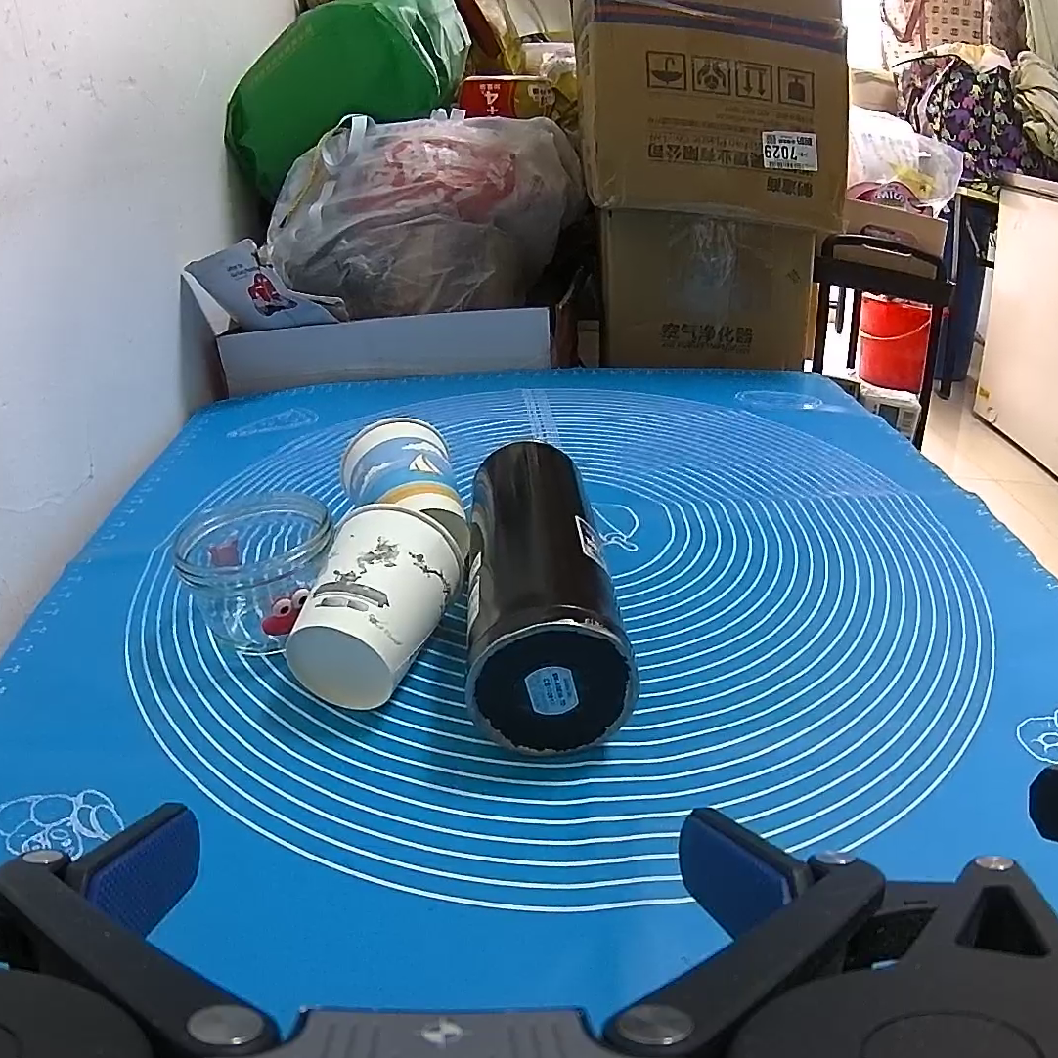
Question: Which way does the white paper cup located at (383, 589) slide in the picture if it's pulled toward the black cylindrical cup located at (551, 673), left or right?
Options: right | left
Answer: right

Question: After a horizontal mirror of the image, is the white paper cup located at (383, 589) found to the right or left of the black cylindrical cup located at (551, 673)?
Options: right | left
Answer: right

